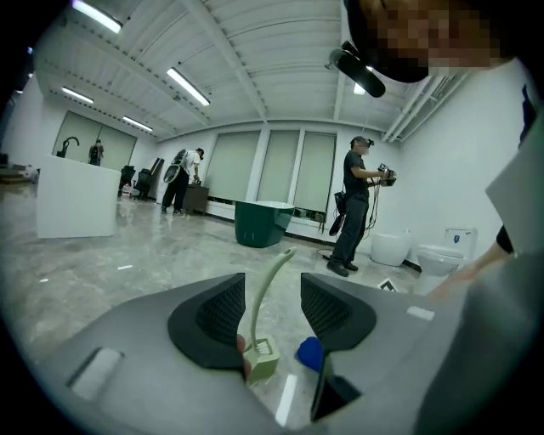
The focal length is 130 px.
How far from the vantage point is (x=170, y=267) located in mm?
648

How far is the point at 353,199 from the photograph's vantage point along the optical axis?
3.759 feet

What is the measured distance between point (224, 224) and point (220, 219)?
0.681 meters

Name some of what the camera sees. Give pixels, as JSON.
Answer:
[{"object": "brush", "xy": [264, 358]}]

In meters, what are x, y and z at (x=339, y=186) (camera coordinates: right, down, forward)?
(1.329, -0.577, 2.460)

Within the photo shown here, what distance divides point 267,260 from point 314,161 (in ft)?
8.026

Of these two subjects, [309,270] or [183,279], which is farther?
[309,270]

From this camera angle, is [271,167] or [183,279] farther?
[271,167]

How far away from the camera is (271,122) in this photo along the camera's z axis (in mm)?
2885

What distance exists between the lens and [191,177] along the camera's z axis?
3.406 meters

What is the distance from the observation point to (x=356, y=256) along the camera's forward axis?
1.874 m

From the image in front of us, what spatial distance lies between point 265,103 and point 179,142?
3.558 m

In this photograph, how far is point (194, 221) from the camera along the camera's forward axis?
7.148 ft

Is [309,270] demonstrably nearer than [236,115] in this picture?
Yes

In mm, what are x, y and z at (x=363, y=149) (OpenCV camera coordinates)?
(1006, -748, 1202)

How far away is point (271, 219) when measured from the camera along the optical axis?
1461 mm

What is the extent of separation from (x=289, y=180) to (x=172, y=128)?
477.8cm

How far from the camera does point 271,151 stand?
2.989 m
